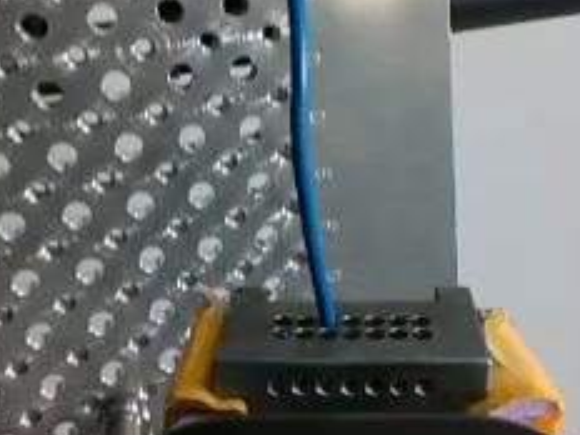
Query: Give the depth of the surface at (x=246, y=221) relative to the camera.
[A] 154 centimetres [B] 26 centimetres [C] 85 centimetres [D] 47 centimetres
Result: [B]
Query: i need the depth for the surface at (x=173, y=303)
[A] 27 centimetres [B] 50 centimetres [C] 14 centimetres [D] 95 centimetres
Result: [A]
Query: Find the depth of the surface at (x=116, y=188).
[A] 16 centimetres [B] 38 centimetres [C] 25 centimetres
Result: [C]
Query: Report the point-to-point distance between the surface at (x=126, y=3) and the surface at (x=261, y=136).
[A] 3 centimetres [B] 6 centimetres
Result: [B]
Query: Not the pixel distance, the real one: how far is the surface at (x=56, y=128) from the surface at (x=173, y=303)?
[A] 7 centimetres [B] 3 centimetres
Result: [A]
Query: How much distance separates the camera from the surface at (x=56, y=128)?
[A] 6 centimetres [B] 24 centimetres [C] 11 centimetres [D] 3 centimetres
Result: [B]
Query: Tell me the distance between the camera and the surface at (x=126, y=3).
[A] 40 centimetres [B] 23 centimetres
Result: [B]
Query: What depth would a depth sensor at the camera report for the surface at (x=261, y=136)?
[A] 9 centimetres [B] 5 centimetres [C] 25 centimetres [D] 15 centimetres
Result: [C]
